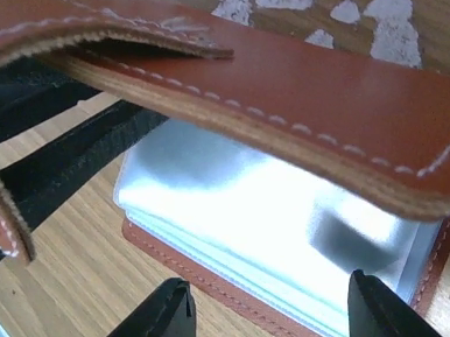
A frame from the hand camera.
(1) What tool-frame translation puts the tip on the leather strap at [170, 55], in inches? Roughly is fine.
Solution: Estimate: 1 in left, 2 in up and 1 in forward.
